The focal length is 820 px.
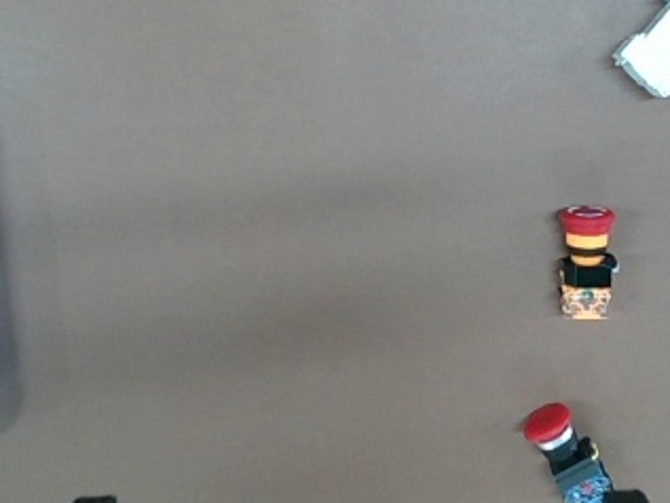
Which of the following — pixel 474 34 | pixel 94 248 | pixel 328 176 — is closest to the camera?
pixel 474 34

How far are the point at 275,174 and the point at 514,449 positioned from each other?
277 millimetres

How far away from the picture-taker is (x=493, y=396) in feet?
2.03

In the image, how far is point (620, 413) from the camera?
0.61 metres

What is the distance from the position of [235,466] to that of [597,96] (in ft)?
1.30

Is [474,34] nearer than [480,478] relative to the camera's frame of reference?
Yes

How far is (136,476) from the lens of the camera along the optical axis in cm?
67.7

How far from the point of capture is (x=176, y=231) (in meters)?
0.63

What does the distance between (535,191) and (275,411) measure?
26.1 cm

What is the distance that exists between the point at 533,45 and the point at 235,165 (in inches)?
9.19

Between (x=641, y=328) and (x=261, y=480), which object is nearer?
(x=641, y=328)

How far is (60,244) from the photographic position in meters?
0.65

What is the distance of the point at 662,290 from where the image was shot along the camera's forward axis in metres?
0.58

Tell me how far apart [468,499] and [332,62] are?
1.150 ft

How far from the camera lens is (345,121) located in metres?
0.59

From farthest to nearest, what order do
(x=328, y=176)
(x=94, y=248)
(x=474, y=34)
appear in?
(x=94, y=248)
(x=328, y=176)
(x=474, y=34)

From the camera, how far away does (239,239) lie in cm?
62.4

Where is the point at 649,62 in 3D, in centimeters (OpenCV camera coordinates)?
(20.9, -12.5, 52.0)

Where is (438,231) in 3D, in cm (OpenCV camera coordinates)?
(7.7, -1.5, 60.0)

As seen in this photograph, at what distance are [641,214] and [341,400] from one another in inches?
10.46

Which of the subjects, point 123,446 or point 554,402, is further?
point 123,446

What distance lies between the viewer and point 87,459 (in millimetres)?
681

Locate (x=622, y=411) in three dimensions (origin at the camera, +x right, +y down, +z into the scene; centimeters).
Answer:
(21.8, 12.1, 60.7)
